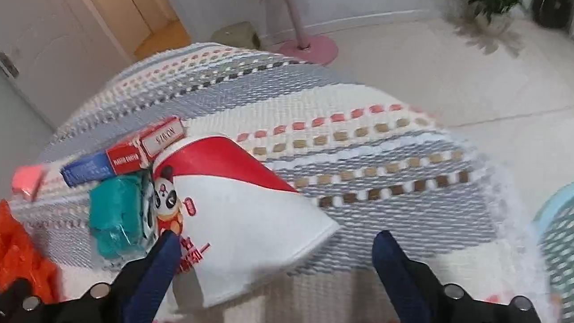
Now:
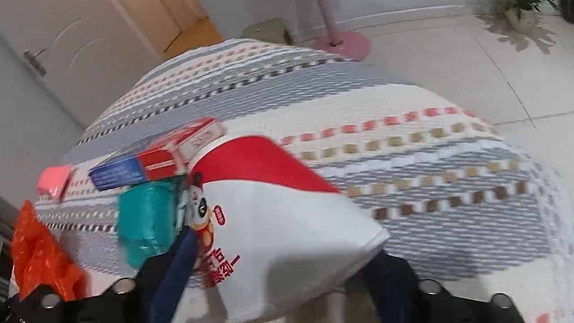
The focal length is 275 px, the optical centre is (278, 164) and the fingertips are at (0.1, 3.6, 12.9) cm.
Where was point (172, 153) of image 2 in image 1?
[137, 147]
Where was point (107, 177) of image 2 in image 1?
[77, 173]
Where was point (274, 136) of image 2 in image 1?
[230, 134]
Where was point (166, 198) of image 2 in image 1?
[133, 190]
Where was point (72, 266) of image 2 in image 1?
[46, 259]
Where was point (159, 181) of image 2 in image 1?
[127, 175]
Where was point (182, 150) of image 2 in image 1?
[146, 145]
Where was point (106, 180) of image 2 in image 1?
[76, 176]
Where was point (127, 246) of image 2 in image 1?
[99, 237]
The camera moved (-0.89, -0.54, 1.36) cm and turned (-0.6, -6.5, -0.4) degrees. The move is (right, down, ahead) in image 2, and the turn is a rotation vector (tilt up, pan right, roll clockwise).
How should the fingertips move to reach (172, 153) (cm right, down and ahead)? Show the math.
In image 1: (137, 147)
Lens distortion: too large to triangulate
Estimated depth ≈ 13.6 cm
Right of the camera ≈ -5.6 cm
Down from the camera ≈ -0.6 cm
From the fingertips = (right, down, depth) − fingertips = (-5.6, -0.6, 13.6) − (0.1, 3.6, 12.9) = (-5.7, -4.2, 0.7) cm
Would closing now pinch that exact spot? no
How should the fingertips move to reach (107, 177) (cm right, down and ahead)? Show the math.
In image 1: (77, 173)
Lens distortion: too large to triangulate
Estimated depth ≈ 15.4 cm
Right of the camera ≈ -11.2 cm
Down from the camera ≈ 0.9 cm
From the fingertips = (right, down, depth) − fingertips = (-11.2, 0.9, 15.4) − (0.1, 3.6, 12.9) = (-11.3, -2.7, 2.5) cm
Would closing now pinch that exact spot? no
